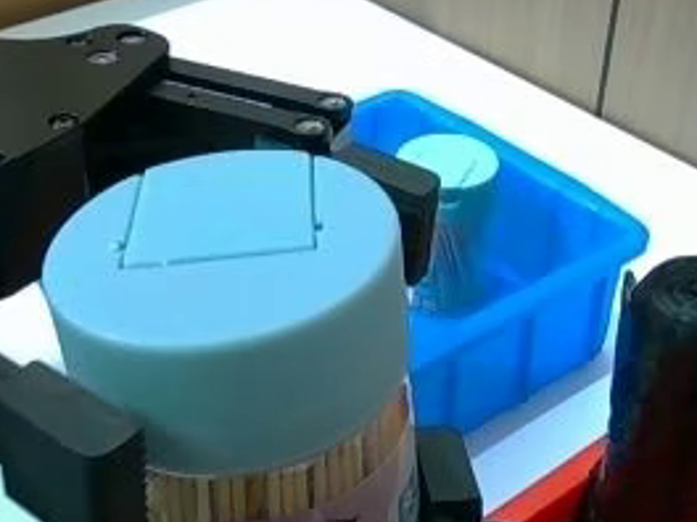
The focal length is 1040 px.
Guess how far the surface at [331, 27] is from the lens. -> 0.81 m
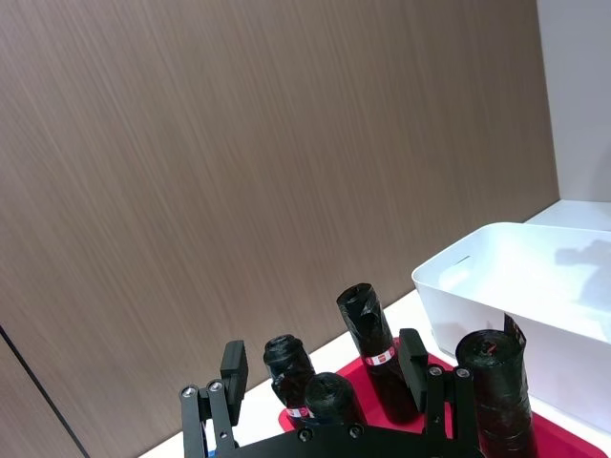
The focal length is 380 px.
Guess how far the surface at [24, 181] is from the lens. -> 0.42 m
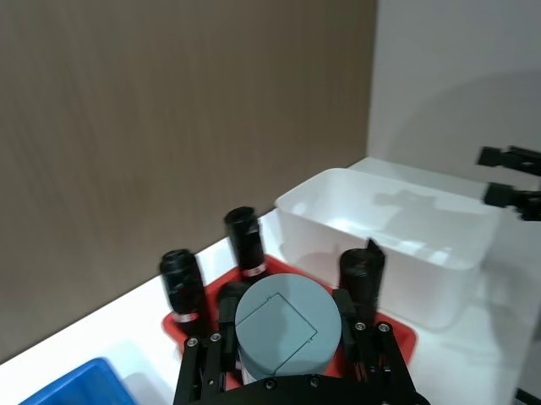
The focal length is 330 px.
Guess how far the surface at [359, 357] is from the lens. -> 0.15 m
